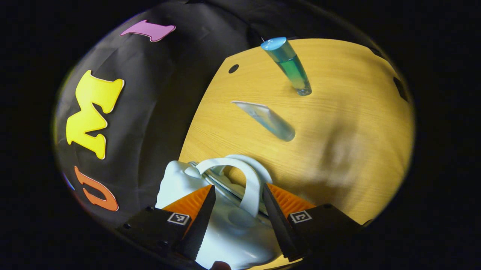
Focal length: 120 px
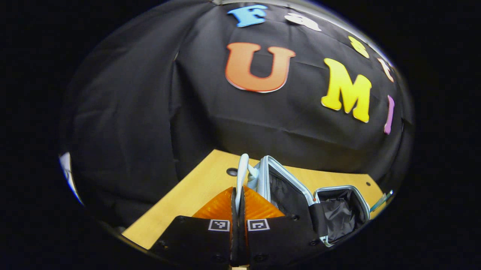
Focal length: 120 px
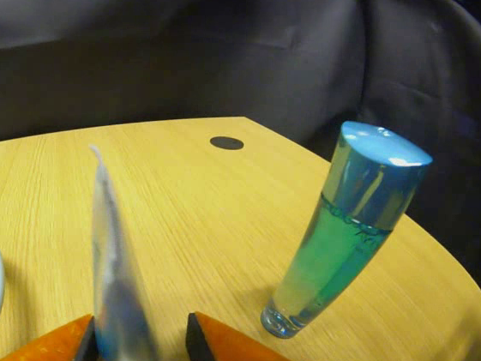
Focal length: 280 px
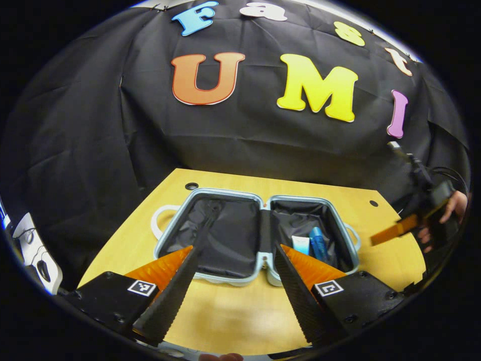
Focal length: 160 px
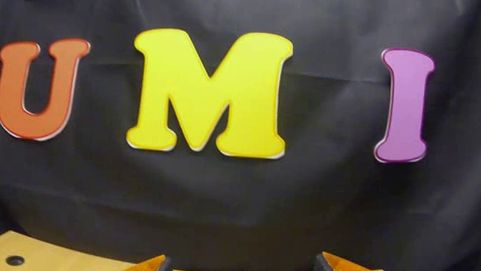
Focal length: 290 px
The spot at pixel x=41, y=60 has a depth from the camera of 55.6 cm.
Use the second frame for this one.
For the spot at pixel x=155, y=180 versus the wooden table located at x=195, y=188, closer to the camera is the wooden table located at x=195, y=188.
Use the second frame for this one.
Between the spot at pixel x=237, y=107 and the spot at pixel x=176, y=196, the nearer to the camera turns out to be the spot at pixel x=176, y=196.
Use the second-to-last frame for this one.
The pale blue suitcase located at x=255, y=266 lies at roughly 26.4 cm from the camera.
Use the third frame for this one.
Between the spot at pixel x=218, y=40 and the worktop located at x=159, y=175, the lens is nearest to the worktop located at x=159, y=175.
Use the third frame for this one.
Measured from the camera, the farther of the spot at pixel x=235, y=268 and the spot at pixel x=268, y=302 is the spot at pixel x=235, y=268.
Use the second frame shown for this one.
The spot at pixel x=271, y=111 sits 45.1 cm from the camera.
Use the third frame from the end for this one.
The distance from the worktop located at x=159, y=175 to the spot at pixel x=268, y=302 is 20.3 cm.
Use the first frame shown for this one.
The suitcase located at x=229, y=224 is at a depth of 8.7 cm.
